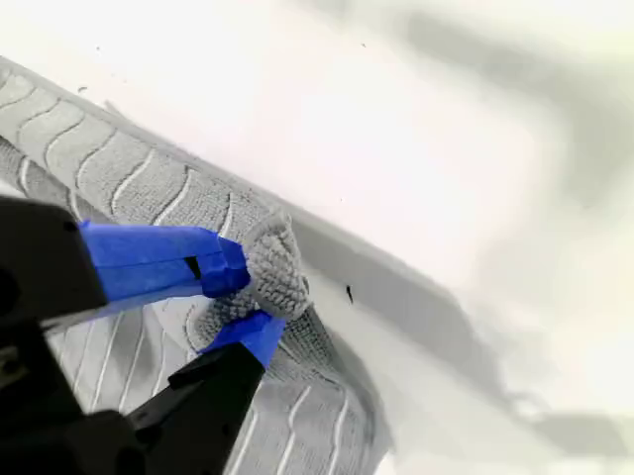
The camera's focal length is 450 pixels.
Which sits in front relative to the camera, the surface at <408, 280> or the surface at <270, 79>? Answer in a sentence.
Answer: The closer one is the surface at <408, 280>.
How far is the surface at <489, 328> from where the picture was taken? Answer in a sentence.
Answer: I'd estimate 180 millimetres.
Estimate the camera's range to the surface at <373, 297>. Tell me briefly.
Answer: Roughly 205 millimetres from the viewpoint.
